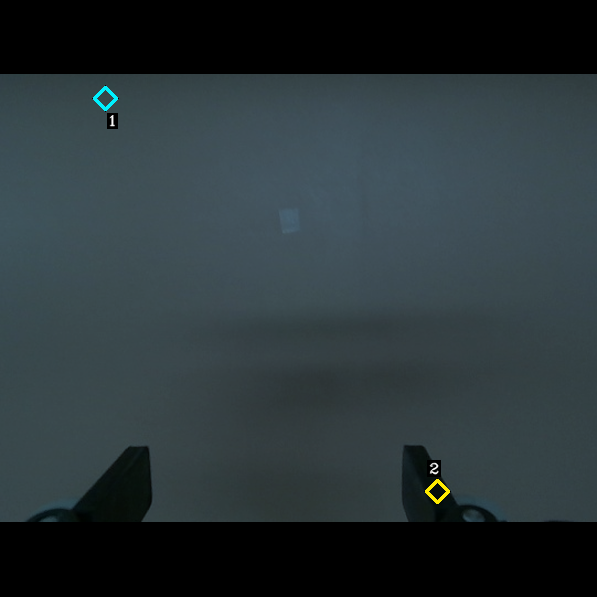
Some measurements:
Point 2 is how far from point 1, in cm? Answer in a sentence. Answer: A straight line from point 1 to point 2 would be 61.9 centimeters long.
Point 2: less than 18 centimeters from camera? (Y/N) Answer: Y
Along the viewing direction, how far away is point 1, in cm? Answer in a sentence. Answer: From the lens, point 1 is about 56.1 centimeters away.
